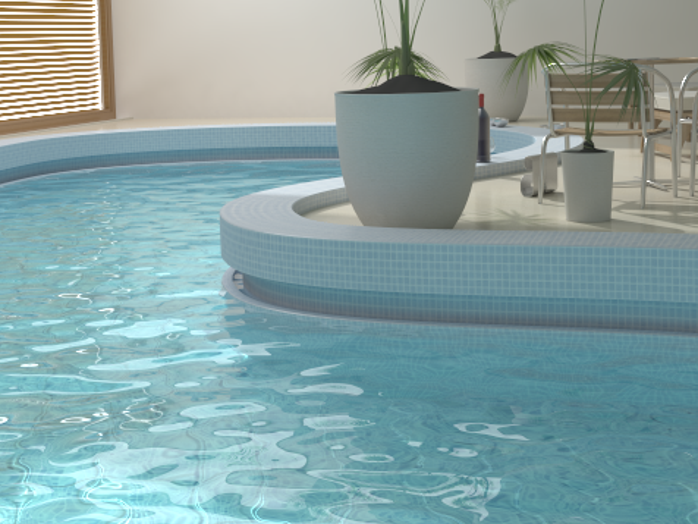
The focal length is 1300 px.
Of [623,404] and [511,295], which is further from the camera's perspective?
[511,295]

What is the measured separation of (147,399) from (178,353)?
24.9 inches

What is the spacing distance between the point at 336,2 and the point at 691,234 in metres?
9.82

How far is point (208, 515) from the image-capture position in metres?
3.23

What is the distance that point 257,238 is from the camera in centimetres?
560

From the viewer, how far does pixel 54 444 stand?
381 centimetres

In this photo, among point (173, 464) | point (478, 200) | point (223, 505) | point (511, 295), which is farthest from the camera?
point (478, 200)

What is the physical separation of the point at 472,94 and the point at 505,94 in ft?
23.9

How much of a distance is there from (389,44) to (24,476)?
11347 mm

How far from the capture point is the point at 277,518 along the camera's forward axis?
3.20m

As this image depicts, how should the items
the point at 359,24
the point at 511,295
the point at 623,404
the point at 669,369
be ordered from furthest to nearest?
the point at 359,24
the point at 511,295
the point at 669,369
the point at 623,404

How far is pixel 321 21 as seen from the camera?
14.6m

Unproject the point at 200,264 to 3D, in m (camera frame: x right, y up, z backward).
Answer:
(-0.77, -0.01, -6.76)

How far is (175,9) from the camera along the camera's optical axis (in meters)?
15.1

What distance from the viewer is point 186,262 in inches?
270

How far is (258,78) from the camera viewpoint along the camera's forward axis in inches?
588

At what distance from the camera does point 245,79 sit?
49.2ft

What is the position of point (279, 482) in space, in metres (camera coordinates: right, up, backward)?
(-0.18, -0.57, -3.46)

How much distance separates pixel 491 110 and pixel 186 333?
8.29 m

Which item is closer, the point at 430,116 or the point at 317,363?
the point at 317,363

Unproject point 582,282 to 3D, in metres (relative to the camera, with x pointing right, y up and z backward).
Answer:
(0.89, -0.07, -5.03)

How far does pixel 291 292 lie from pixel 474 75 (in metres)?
7.77
